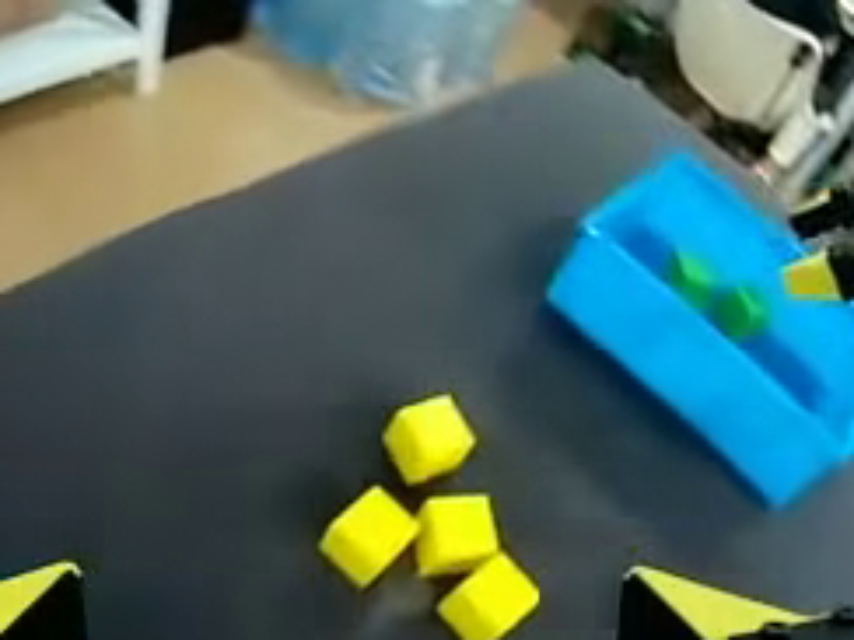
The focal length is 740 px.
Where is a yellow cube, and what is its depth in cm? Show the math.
Pixel: (365, 540)
Edges: (340, 565), (402, 504)
Size in the image = √((402 − 340)² + (565 − 504)²) = 87 px
True size ≈ 4.0 cm
Depth = focal length × true size ÷ size in the image = 740 × 4.0 ÷ 87 = 34.0 cm
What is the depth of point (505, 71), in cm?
202.9
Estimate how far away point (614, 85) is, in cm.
74.8
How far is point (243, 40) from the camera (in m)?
1.95
